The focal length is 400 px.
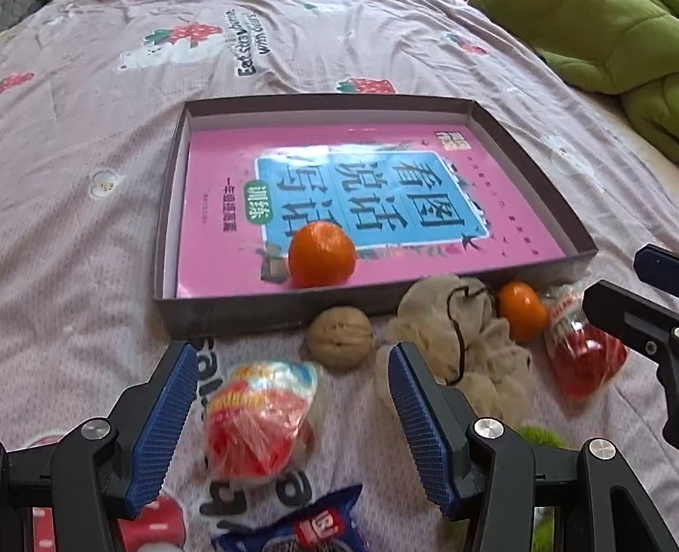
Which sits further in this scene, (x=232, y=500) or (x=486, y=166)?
(x=486, y=166)

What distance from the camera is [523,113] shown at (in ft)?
1.493

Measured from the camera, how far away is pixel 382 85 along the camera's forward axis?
1.487ft

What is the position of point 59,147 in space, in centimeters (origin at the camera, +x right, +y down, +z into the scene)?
(-26.8, -12.1, 30.6)

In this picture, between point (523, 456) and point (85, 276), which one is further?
point (85, 276)

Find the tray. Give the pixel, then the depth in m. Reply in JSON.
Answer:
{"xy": [173, 215], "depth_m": 0.258}

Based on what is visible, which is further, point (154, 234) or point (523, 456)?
point (154, 234)

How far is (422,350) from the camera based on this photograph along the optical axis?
181mm

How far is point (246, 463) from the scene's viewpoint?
0.138 metres

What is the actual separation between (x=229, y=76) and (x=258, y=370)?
0.383 meters

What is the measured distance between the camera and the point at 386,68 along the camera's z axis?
48.0 centimetres

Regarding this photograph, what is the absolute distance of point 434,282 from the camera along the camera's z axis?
202 mm

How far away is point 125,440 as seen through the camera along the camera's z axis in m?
0.070

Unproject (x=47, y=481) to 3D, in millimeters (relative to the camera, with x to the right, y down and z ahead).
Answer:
(-57, 43, 58)

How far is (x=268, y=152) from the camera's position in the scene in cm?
33.4

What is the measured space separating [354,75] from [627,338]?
17.43 inches

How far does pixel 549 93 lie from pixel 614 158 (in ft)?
0.523

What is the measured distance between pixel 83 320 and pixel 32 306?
44 millimetres
